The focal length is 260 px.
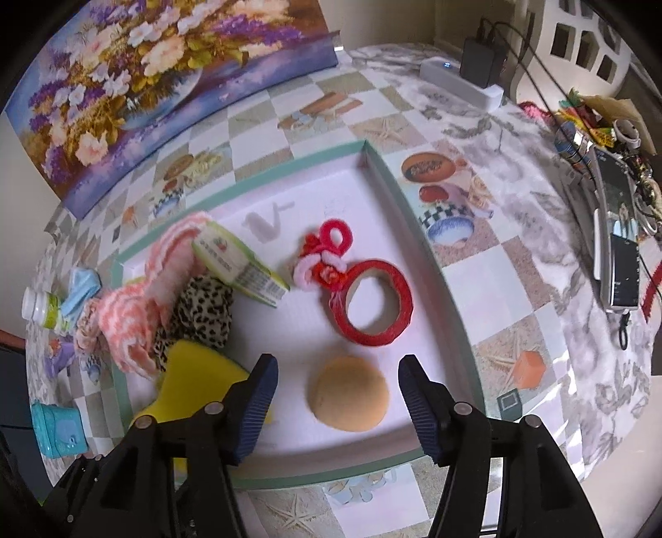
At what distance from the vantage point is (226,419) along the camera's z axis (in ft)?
0.232

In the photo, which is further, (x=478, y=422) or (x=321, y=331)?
(x=321, y=331)

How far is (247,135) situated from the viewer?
25.6 centimetres

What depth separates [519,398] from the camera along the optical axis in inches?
5.56

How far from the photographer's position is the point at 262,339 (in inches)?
7.21

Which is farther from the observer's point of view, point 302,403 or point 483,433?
point 302,403

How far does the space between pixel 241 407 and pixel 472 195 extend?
22.8cm

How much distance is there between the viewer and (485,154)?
0.660ft

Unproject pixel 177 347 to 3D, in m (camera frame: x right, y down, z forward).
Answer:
(-0.098, 0.035, 0.133)

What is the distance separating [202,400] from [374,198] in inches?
7.71

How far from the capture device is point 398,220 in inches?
7.31

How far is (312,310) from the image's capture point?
183 millimetres

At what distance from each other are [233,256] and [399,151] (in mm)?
187

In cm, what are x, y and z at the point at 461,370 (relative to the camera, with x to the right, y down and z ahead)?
(8.3, 5.2, 14.7)

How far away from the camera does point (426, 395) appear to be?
82mm

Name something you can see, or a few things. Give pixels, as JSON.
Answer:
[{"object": "tray", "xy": [418, 219]}]

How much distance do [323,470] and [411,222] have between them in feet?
0.608

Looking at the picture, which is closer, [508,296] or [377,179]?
[508,296]
